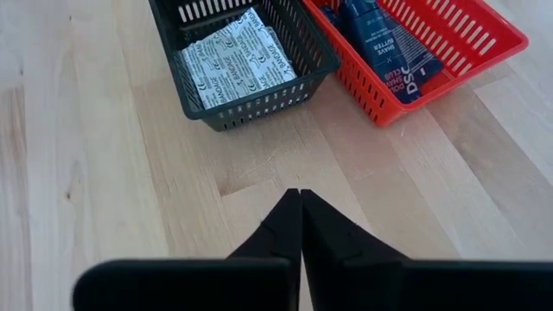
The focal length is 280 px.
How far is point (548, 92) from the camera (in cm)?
24.2
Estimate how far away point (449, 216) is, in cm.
20.3
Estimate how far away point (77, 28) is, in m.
0.29
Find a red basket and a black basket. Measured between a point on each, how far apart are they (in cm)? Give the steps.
Red basket: at (461, 29), depth ≈ 22.5 cm
Black basket: at (188, 18), depth ≈ 27.3 cm
Gap across the image ≈ 23.8 cm
Depth gap = 27.3 - 22.5 = 4.8 cm
Total distance = sqrt(gap across the image^2 + depth gap^2) = sqrt(23.8^2 + 4.8^2) = 24.3 cm
